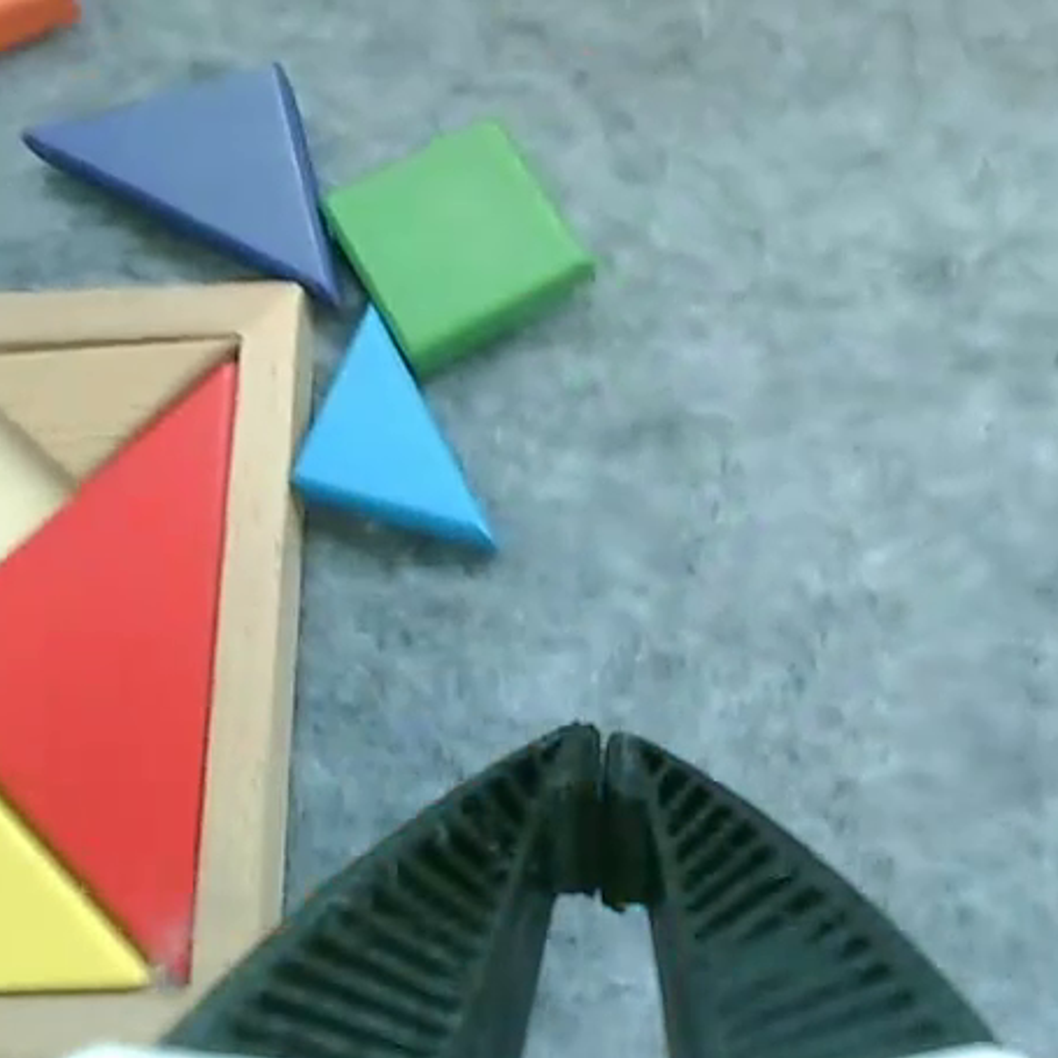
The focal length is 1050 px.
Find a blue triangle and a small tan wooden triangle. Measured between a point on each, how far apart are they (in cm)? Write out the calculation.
Blue triangle: at (212, 152), depth ≈ 18.2 cm
Small tan wooden triangle: at (77, 401), depth ≈ 17.0 cm
Gap across the image ≈ 4.8 cm
Depth gap = 18.2 − 17.0 = 1.2 cm
Straight-line distance = √(gap across the image² + depth gap²) = √(4.8² + 1.2²) = 4.9 cm
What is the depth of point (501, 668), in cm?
16.5
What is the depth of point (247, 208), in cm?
17.9
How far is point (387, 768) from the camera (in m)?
0.162
